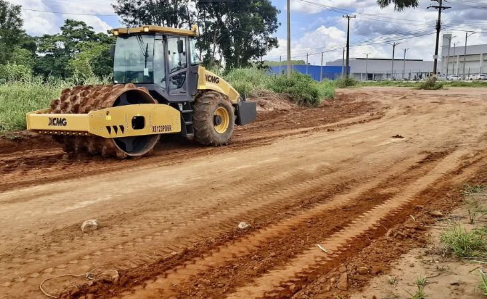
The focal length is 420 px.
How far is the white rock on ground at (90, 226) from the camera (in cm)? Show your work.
Opposite edges: (80, 227), (97, 223)
Physical span ≈ 18.3 cm
Span in pixels = √((97 − 80)² + (227 − 223)²) = 17 px
Depth = focal length × physical span / span in pixels = 420 × 18.3 / 17 = 452.1 cm
